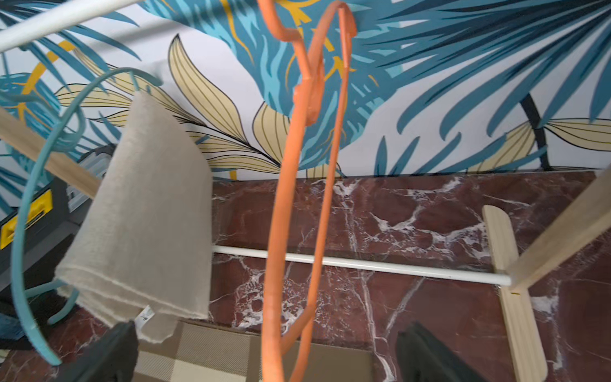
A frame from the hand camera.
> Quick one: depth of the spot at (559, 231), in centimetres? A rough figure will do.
I'd estimate 31 centimetres.
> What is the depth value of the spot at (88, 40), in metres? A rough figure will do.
Estimated at 0.39 metres.
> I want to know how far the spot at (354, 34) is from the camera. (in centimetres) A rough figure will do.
The depth is 36 centimetres.
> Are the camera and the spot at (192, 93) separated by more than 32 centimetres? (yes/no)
Yes
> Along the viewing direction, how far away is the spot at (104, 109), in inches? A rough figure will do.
Looks like 20 inches.
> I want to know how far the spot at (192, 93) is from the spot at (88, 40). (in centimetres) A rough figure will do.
18 centimetres
